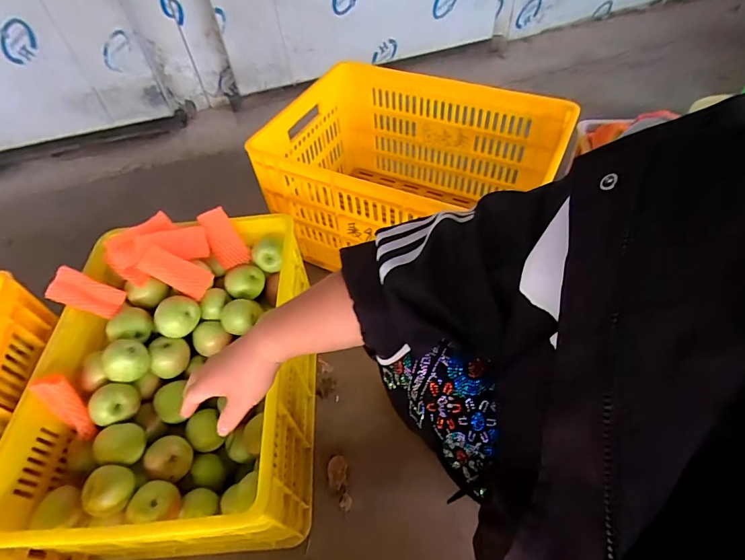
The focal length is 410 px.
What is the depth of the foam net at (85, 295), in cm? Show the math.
Edge pixels: (51, 281), (119, 310)
Physical size ≈ 12.8 cm
Size in pixels = √((119 − 51)² + (310 − 281)²) = 74 px
Depth = focal length × physical size / size in pixels = 410 × 12.8 / 74 = 70.9 cm
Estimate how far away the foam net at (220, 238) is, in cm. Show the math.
Edge pixels: (206, 211), (238, 265)
Physical size ≈ 12.0 cm
Size in pixels = √((238 − 206)² + (265 − 211)²) = 63 px
Depth = focal length × physical size / size in pixels = 410 × 12.0 / 63 = 78.1 cm
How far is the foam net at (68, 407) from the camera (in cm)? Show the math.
Edge pixels: (40, 378), (95, 436)
Physical size ≈ 12.1 cm
Size in pixels = √((95 − 40)² + (436 − 378)²) = 80 px
Depth = focal length × physical size / size in pixels = 410 × 12.1 / 80 = 62.0 cm
